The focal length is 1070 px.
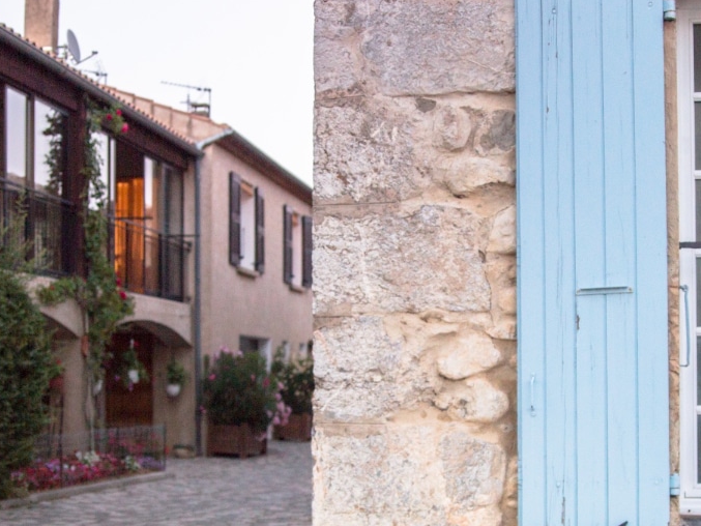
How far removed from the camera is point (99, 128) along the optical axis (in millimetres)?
15727

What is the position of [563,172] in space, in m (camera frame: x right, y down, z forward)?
(0.74, -0.31, 3.72)

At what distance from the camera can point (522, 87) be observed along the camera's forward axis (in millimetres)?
3785

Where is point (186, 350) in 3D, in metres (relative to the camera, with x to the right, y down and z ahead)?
(-2.75, 1.50, 18.27)

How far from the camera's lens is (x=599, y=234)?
3666 millimetres

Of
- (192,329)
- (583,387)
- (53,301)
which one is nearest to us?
(583,387)

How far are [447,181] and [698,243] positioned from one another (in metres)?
0.91

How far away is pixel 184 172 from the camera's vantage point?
1876cm

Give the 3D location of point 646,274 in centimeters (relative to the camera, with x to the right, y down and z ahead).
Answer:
(102, 4, 362)

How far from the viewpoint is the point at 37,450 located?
12.3 m

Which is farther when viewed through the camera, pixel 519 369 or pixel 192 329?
pixel 192 329

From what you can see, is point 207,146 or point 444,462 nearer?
point 444,462

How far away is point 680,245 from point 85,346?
12000 millimetres

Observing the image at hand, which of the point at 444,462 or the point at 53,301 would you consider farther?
the point at 53,301

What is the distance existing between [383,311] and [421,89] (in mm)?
803

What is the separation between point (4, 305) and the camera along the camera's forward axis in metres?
10.2

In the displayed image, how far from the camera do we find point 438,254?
3810 mm

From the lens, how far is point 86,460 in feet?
43.3

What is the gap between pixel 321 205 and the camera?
3.89 metres

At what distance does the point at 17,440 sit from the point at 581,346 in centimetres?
796

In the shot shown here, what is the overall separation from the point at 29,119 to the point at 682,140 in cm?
1191

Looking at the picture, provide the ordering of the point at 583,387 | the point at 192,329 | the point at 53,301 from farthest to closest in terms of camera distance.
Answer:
1. the point at 192,329
2. the point at 53,301
3. the point at 583,387

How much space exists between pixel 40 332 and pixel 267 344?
11.6m
